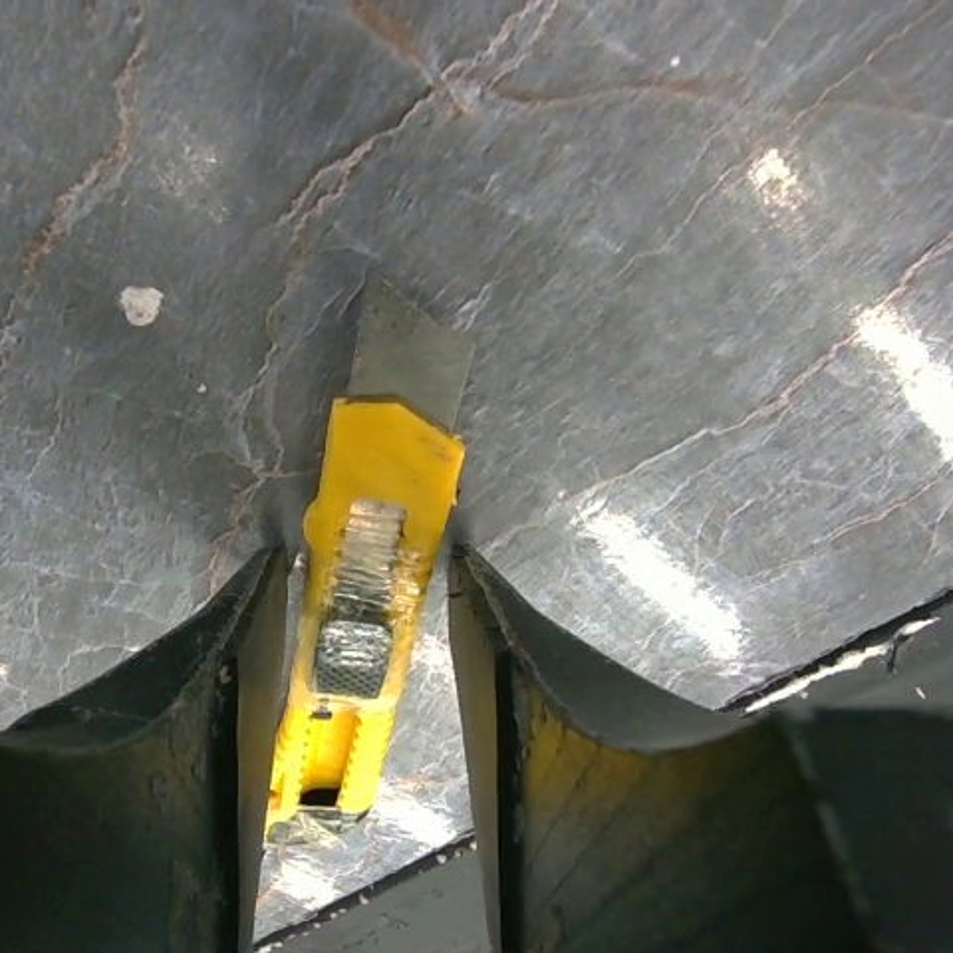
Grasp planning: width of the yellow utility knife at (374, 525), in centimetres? 2.2 cm.
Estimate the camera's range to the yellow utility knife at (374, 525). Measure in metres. 0.134 m.
